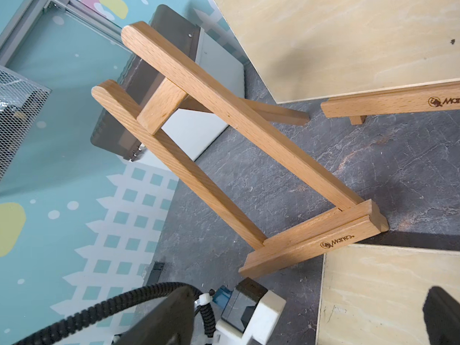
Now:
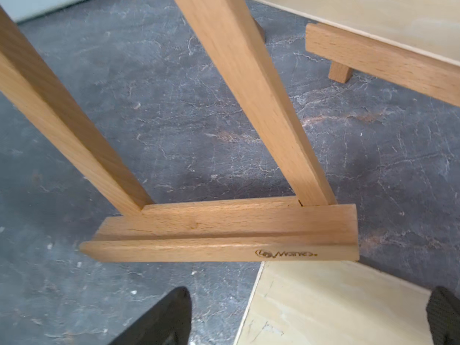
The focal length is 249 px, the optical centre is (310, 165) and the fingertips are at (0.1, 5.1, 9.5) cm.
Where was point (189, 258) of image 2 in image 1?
[290, 261]
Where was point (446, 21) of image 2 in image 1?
[389, 68]
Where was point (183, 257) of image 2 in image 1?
[287, 261]
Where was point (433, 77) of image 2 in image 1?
[396, 102]
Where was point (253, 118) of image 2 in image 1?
[293, 171]
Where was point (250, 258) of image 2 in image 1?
[319, 251]
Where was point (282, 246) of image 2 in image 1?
[333, 236]
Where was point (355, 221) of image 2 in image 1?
[373, 209]
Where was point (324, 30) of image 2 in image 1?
[330, 103]
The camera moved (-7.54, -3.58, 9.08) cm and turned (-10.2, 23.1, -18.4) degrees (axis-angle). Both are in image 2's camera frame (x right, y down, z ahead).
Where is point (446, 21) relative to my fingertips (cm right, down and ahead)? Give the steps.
Same point in image 1: (389, 68)
Lens distortion: small
Corrected for the turn = (389, 68) rotated by (10.2, -23.1, 18.4) degrees = (323, 37)
Shift in x = 323 - 446 = -123 px
Pixels from centre = 323 - 310 = 13 px
Depth = (focal length * move right - pixels from centre * move ahead) / shift = (249 * (-7.54) - 13 * 9.08) / (-123) = (-1877.46 - 118.04) / (-123) = -1995.5 / (-123) = 16.2 cm
Right of the camera ~ 8.8 cm
Down from the camera ~ -8.7 cm
From the fingertips = (right, down, depth) - fingertips = (8.8, -8.7, 16.2) - (0.1, 5.1, 9.5) = (8.7, -13.8, 6.7) cm
Between the fingers? no
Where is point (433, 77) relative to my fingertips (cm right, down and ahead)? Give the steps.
Same point in image 1: (396, 102)
Lens distortion: small
Corrected for the turn = (396, 102) rotated by (10.2, -23.1, 18.4) degrees = (318, 73)
Shift in x = 318 - 433 = -115 px
Pixels from centre = 318 - 310 = 8 px
Depth = (focal length * move right - pixels from centre * move ahead) / shift = (249 * (-7.54) - 8 * 9.08) / (-115) = (-1877.46 - 72.64) / (-115) = -1950.1 / (-115) = 17.0 cm
Right of the camera ~ 8.4 cm
Down from the camera ~ -5.6 cm
From the fingertips = (right, down, depth) - fingertips = (8.4, -5.6, 17.0) - (0.1, 5.1, 9.5) = (8.3, -10.7, 7.5) cm
Between the fingers? no
